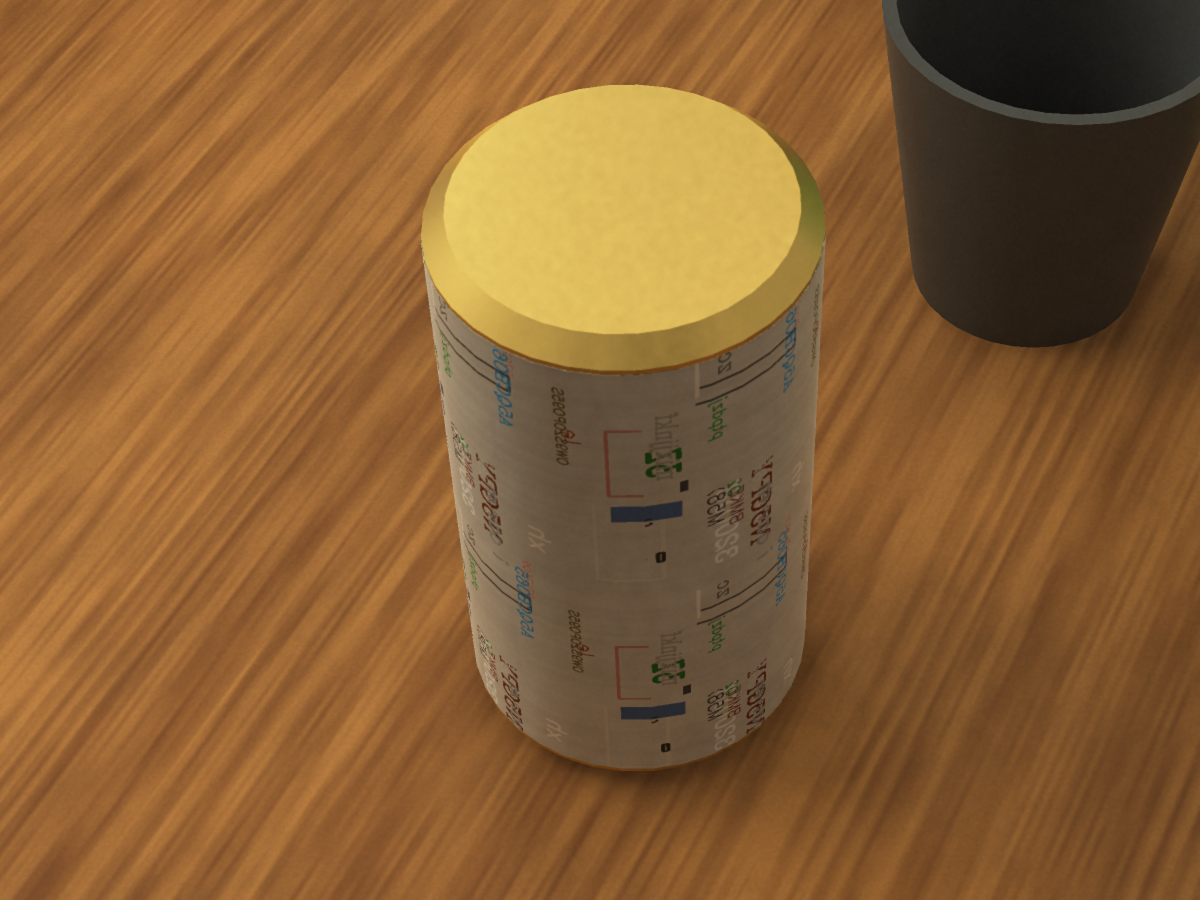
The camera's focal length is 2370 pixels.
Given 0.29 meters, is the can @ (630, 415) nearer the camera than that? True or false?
false

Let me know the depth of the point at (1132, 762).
~0.455 meters

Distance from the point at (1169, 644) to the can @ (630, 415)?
~0.153 meters

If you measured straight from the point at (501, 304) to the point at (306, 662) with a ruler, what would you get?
~0.132 meters

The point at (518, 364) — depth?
~0.371 meters

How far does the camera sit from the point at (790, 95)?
~0.582 meters

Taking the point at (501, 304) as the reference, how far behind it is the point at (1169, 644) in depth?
~0.102 meters

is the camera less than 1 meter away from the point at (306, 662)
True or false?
true

